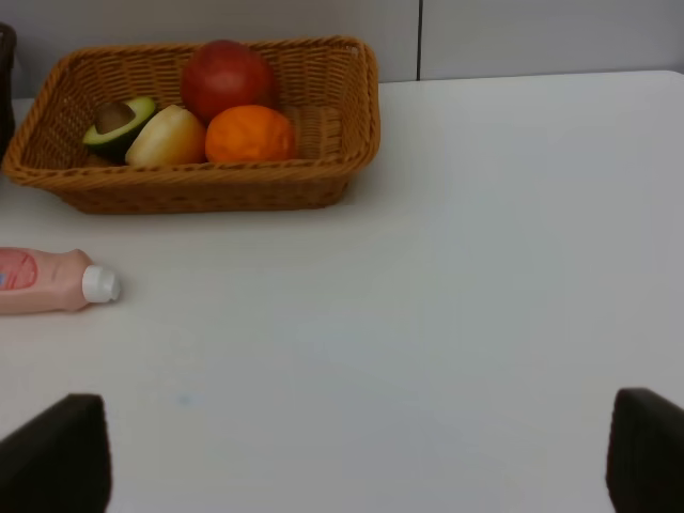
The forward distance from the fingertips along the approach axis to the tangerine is 391 millimetres.
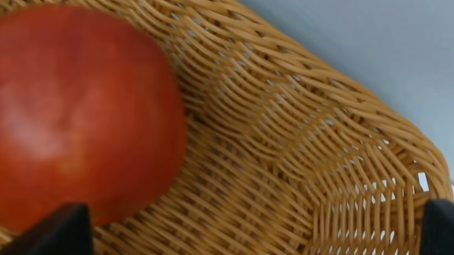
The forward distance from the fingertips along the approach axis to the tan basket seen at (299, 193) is 99 millimetres.
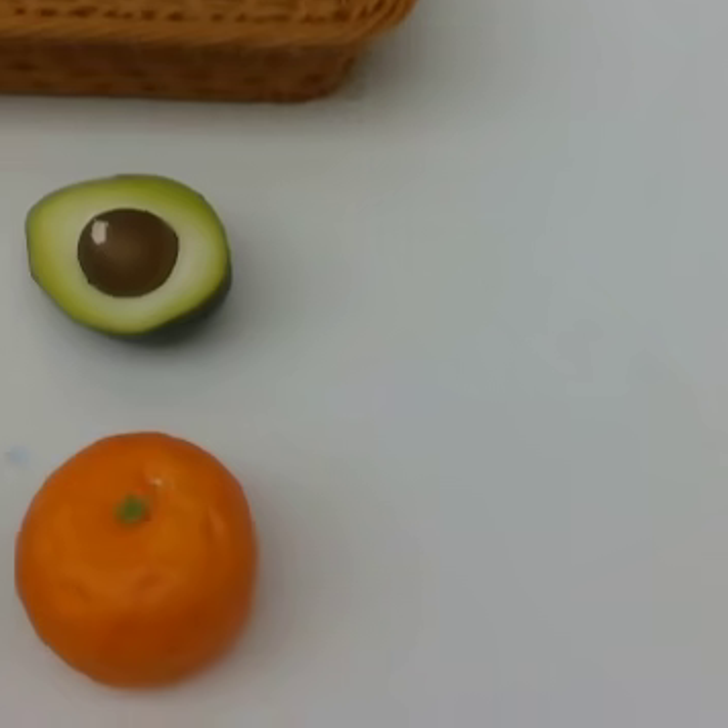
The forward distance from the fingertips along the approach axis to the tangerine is 189 millimetres.
